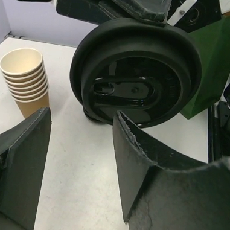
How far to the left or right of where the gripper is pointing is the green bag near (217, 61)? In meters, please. right 0.246m
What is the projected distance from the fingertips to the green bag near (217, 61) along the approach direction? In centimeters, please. 24.6cm
